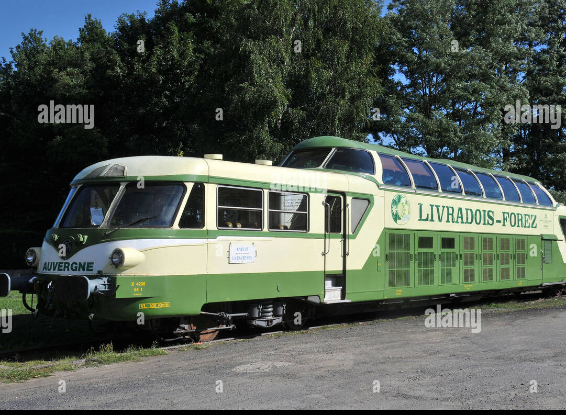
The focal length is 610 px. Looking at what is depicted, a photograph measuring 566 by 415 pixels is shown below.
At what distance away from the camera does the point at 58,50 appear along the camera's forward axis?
3884 cm

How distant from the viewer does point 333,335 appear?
39.1 ft

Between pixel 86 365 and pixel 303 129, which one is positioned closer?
pixel 86 365

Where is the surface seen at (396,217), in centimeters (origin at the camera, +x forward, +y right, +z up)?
(1431, 264, -23)

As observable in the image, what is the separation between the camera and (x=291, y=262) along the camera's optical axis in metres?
11.9

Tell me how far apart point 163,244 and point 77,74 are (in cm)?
2911

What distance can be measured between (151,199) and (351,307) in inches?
233

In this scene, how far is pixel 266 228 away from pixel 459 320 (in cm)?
601

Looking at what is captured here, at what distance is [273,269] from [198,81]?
20079mm

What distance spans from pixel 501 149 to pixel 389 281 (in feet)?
76.7

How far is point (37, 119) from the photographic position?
37479 millimetres

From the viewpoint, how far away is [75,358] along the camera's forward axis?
9883mm

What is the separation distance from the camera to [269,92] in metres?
24.4

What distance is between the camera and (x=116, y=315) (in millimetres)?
9733

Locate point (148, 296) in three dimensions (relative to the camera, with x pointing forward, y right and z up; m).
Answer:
(9.81, -2.13, -1.42)

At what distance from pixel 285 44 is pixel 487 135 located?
476 inches

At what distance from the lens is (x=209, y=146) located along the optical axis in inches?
1079

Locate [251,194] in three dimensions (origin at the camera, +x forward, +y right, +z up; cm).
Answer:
(1135, -59, 24)

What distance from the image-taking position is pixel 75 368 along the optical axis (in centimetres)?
905
